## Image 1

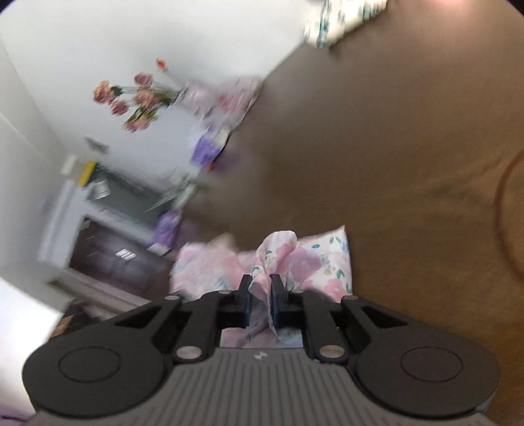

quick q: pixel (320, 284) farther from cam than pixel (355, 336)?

Yes

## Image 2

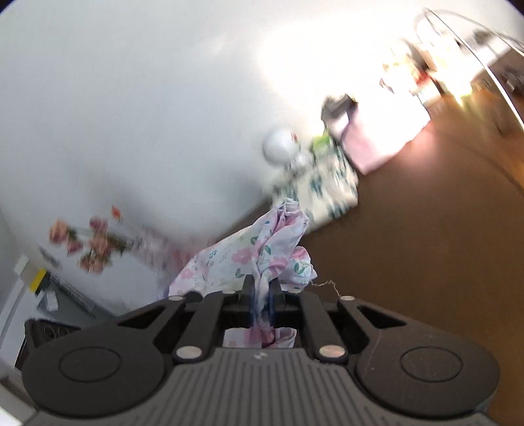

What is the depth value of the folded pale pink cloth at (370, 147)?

36.2 centimetres

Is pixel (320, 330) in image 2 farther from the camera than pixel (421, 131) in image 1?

No

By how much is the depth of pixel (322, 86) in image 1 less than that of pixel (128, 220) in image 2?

62.9 centimetres

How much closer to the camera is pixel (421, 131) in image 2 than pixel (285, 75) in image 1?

13.9 centimetres

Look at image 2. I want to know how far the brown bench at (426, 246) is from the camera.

21.5 centimetres

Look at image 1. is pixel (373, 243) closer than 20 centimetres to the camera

Yes

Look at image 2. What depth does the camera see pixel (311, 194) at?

37.6 centimetres

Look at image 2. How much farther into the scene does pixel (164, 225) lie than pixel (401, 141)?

55.9 centimetres

